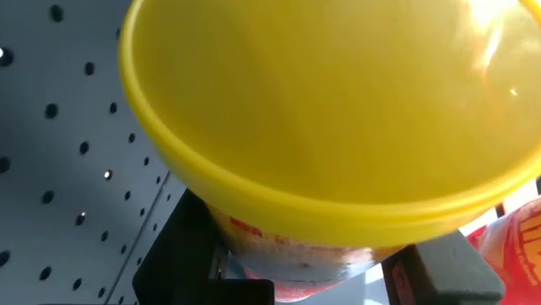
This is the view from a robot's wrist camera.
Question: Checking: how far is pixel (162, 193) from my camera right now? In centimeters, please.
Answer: about 21.0 cm

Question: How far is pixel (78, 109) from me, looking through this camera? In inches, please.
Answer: about 4.8 in

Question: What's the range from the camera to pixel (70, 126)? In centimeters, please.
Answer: about 12.0 cm

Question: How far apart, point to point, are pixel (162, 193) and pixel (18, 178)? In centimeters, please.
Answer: about 11.2 cm

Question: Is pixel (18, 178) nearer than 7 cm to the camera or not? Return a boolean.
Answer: false

